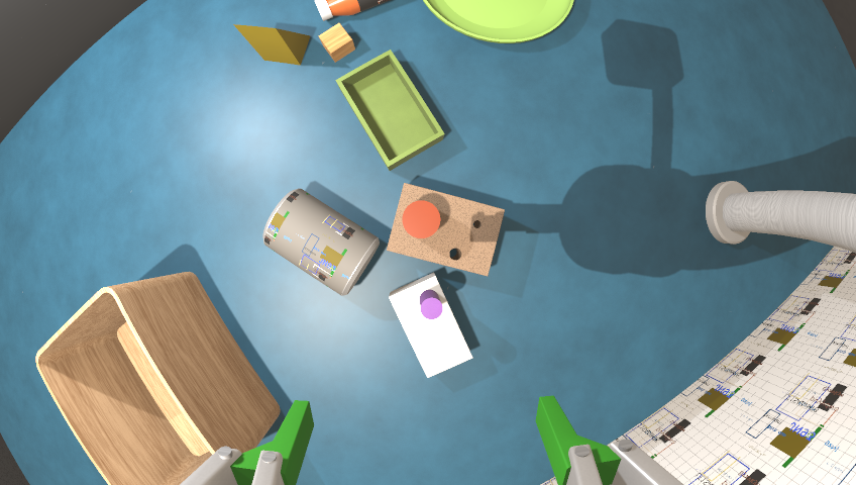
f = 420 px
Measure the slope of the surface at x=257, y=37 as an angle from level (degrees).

90°

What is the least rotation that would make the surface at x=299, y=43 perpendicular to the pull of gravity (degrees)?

90°

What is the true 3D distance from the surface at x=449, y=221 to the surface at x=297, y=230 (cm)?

15.7 cm

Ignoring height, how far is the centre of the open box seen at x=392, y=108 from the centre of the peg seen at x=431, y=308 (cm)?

21.8 cm

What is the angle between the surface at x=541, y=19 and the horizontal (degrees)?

21°

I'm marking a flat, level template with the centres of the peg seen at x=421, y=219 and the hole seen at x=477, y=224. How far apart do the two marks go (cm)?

6.0 cm

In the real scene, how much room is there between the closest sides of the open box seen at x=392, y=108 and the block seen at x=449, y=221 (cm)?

2.6 cm

